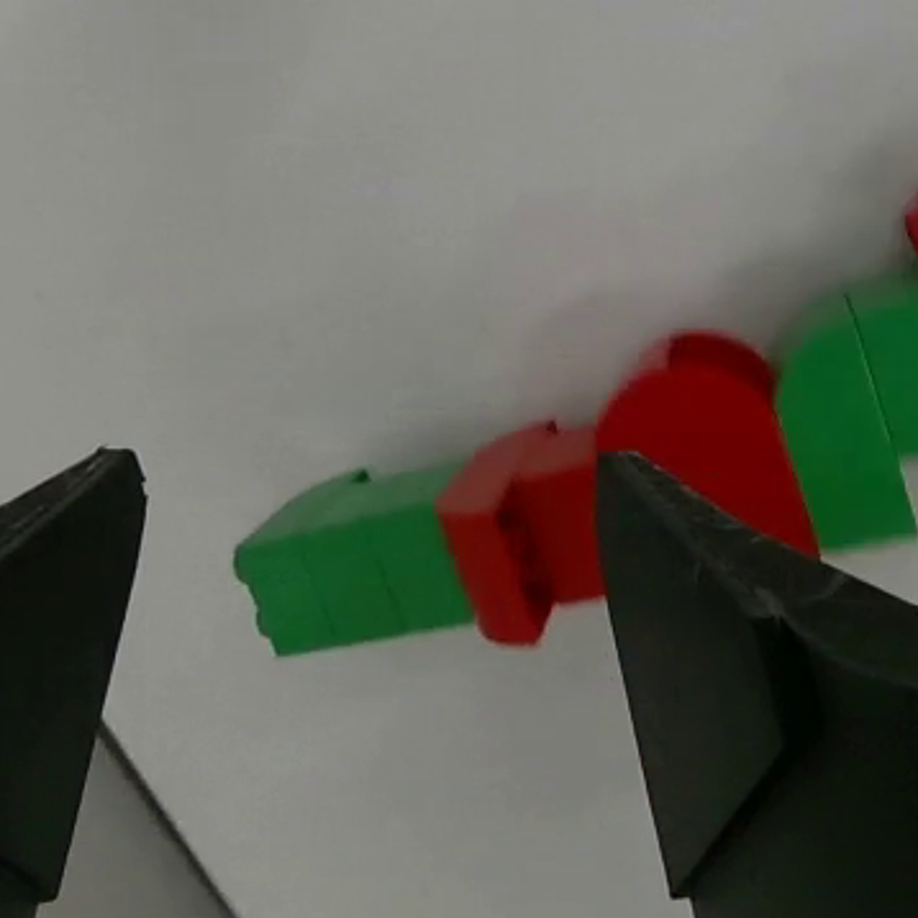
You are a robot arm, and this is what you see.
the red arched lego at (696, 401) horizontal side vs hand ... right
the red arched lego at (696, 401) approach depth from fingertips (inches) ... 1.6
